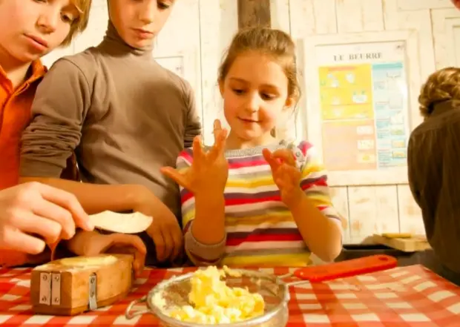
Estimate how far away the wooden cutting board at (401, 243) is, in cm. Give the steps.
Edges: (373, 241), (429, 244)
Actual size: about 24.8 cm
Size in the image = sqrt((429 - 373)^2 + (244 - 241)^2) = 56 px
Focal length: about 420 px
Distance from the camera = focal length * actual size / size in the image = 420 * 24.8 / 56 = 186.0 cm
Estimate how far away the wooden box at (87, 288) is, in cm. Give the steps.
Edges: (30, 289), (133, 280)
Actual size: about 14.0 cm
Size in the image = sqrt((133 - 30)^2 + (289 - 280)^2) = 103 px
Distance from the camera = focal length * actual size / size in the image = 420 * 14.0 / 103 = 57.1 cm
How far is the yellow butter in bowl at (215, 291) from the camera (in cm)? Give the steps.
Edges: (152, 299), (264, 299)
Actual size: about 14.6 cm
Size in the image = 264 - 152 = 112 px
Distance from the camera = focal length * actual size / size in the image = 420 * 14.6 / 112 = 54.8 cm
